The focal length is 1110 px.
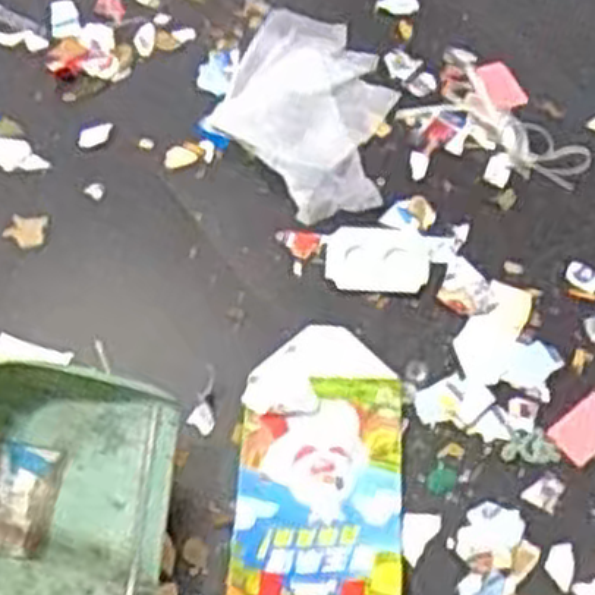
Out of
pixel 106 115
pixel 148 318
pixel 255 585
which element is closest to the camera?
pixel 255 585

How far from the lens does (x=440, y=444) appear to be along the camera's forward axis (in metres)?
1.317

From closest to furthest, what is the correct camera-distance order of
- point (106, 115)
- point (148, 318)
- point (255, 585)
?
point (255, 585)
point (148, 318)
point (106, 115)

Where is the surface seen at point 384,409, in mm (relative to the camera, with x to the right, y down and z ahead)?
(105, 133, 1337)

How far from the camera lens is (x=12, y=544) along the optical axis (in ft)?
3.725

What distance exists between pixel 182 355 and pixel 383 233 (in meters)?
0.304

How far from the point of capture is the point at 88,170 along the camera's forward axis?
1.536m

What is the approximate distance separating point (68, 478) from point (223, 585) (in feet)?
0.665

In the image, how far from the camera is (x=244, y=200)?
4.942 feet

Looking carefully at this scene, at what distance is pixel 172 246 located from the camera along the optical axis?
4.827ft

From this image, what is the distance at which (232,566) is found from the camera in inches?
48.20

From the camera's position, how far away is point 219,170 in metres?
1.531

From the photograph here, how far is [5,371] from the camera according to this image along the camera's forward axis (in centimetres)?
119.4

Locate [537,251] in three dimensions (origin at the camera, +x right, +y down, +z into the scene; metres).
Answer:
(0.314, -0.060, 1.440)

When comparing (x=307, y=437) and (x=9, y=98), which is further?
(x=9, y=98)

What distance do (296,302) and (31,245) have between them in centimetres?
35.3

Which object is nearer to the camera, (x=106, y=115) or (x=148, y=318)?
(x=148, y=318)

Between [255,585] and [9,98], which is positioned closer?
[255,585]

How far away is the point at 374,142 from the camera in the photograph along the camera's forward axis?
5.038 ft

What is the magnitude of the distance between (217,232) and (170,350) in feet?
0.615

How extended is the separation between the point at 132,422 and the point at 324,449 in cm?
23.5

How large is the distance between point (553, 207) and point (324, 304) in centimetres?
34.1

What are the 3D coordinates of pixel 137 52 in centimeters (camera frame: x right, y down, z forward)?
(-23.4, -36.1, 164.6)
